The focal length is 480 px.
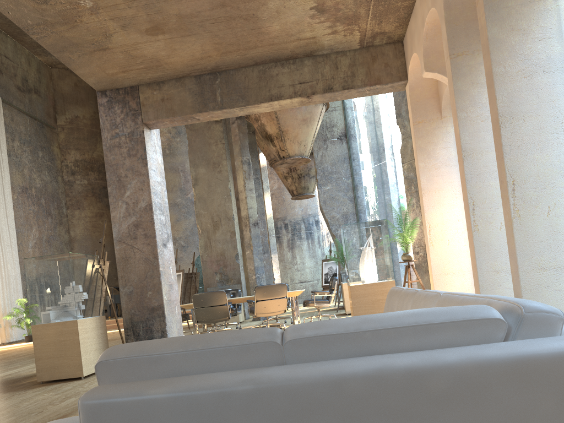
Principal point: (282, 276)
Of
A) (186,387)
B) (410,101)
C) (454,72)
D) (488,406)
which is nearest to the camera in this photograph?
(488,406)

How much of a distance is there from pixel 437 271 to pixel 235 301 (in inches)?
164

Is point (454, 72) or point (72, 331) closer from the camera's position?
point (454, 72)

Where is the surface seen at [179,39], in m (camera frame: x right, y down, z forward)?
(-1.20, -2.79, 5.70)

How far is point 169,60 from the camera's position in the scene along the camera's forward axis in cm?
615

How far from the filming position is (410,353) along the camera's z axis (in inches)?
46.9

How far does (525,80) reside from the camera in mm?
3522

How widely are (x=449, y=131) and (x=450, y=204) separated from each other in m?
0.97

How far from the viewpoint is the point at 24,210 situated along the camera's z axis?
59.3 ft

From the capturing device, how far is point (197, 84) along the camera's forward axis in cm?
666

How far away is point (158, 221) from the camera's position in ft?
22.6

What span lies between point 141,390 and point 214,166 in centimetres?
1307

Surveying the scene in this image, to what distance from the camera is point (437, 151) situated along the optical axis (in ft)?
21.0

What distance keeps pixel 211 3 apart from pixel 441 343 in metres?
5.01

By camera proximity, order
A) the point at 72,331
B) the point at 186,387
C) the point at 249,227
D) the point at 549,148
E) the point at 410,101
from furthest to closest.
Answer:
the point at 249,227
the point at 410,101
the point at 72,331
the point at 549,148
the point at 186,387

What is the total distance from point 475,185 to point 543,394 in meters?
3.76

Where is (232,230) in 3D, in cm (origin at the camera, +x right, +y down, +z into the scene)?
(-139, -131, 1366)

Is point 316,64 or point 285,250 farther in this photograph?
point 285,250

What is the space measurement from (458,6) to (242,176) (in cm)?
870

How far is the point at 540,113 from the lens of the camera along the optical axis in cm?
351

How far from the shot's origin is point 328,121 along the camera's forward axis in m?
12.9

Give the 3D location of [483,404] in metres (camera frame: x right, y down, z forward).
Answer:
(0.46, 0.29, 1.11)

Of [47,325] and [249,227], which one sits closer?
[47,325]
